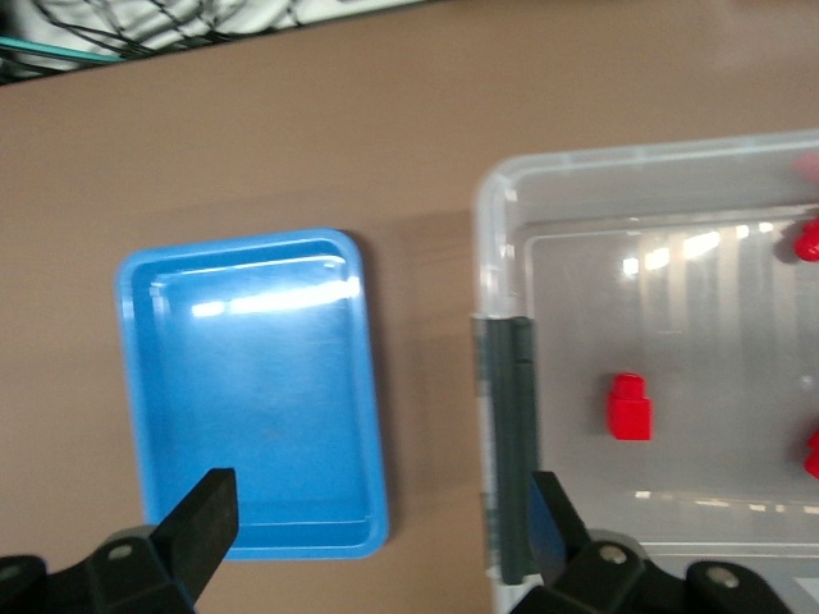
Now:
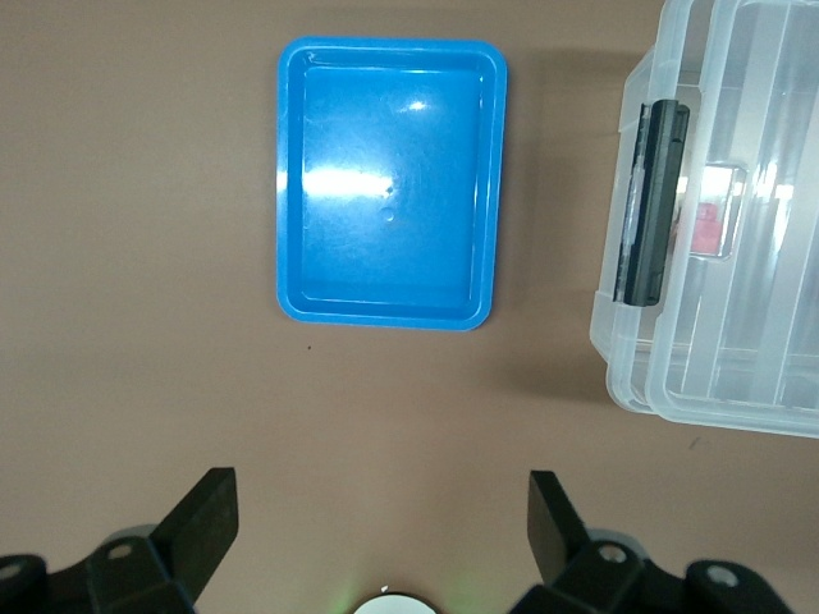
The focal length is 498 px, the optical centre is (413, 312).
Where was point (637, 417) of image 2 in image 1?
out of view
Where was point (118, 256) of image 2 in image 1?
out of view
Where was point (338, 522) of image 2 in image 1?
out of view
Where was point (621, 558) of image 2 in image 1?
on the gripper
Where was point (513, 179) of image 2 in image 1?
[396, 367]
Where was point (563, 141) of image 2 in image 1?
[446, 316]
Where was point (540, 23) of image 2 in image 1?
[395, 190]
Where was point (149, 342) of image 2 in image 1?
hidden
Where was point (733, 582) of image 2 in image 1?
on the gripper
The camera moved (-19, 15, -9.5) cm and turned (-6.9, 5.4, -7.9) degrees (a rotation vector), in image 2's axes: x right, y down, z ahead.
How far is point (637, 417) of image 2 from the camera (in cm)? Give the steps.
Same point in image 1: out of view, so can't triangulate
Depth by eye ≈ 64.3 cm
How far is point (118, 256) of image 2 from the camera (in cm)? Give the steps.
Same point in image 1: out of view, so can't triangulate
Depth by eye ≈ 64.4 cm
